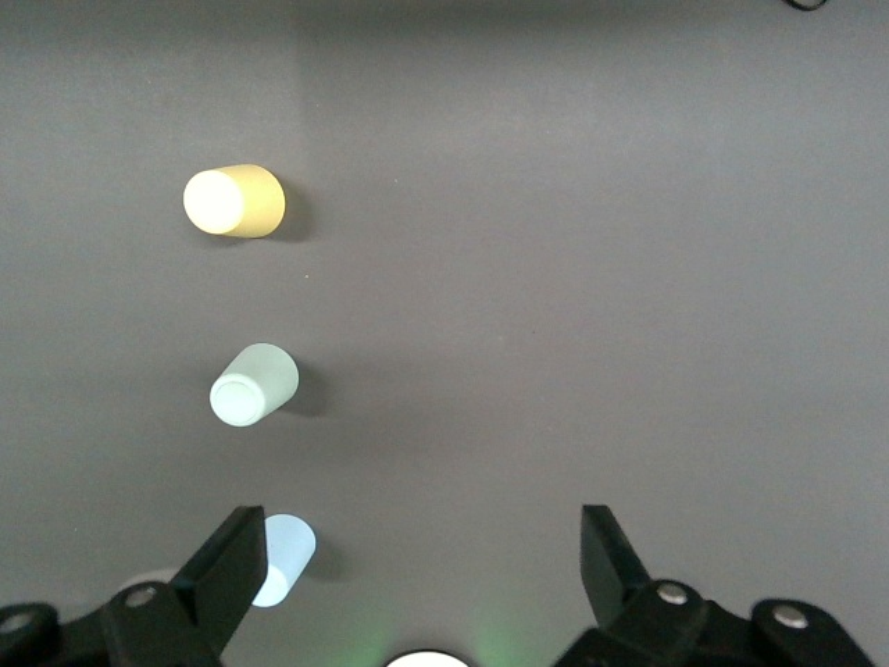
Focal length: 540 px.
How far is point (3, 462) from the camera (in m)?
0.649
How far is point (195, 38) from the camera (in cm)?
52.7
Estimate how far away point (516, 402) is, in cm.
62.0
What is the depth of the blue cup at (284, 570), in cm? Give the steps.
Physical size ≈ 10.1 cm
Opposite edges: (280, 602), (293, 516)
Apparent size = √((293 - 280)² + (602 - 516)²) = 87 px
Depth = focal length · physical size / apparent size = 540 · 10.1 / 87 = 62.7 cm
